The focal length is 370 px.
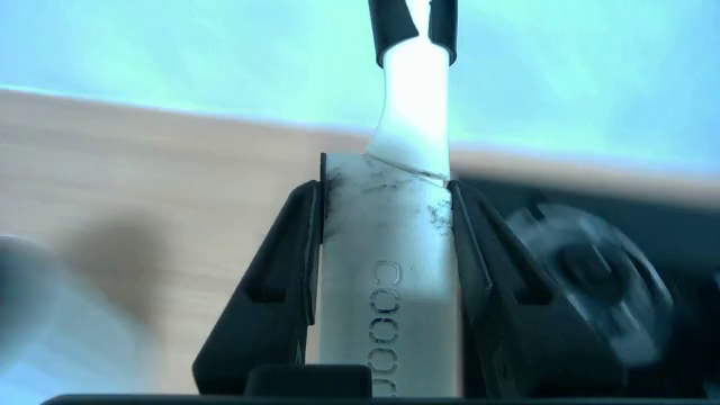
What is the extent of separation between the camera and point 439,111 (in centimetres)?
14.0

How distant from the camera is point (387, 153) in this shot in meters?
0.137
